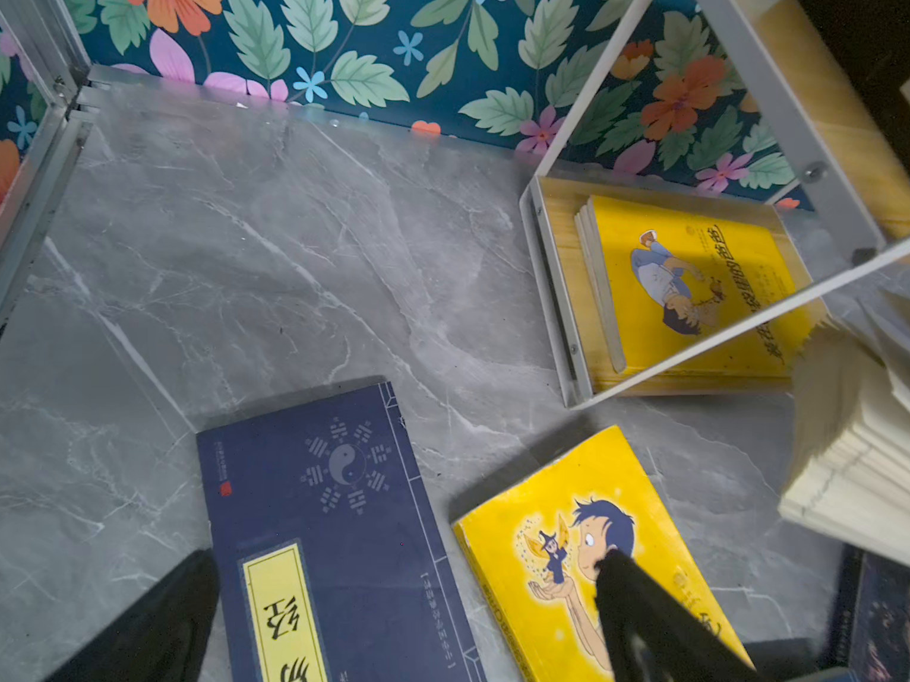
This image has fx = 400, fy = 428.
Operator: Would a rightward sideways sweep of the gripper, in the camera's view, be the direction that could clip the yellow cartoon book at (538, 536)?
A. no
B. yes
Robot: B.
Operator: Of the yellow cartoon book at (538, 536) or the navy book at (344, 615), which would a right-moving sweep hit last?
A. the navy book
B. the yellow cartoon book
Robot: B.
